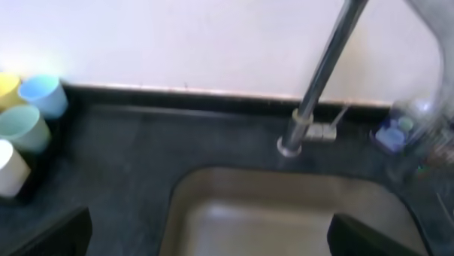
Along the approach axis only, how far from the fingertips to the faucet at (289, 142)? A rough figure will do. Say it as you would aloud. Three hundred forty-one millimetres
need to line the fingers up with the white cup at (0, 166), which way, left or right? Left
left or right to line up w/ the faucet at (289, 142)? Right
what depth is the white cup at (0, 166) at
A rough figure will do. Say it as you would aloud. Three hundred eighty-one millimetres
